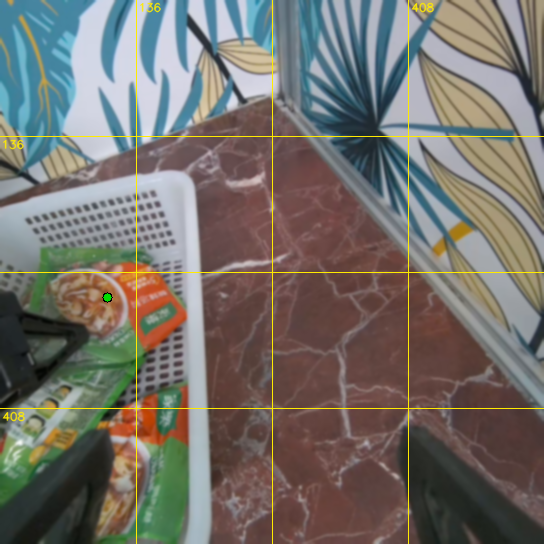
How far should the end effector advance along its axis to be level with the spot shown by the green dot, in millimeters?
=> 245
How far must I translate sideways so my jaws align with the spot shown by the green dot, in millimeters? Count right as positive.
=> -175
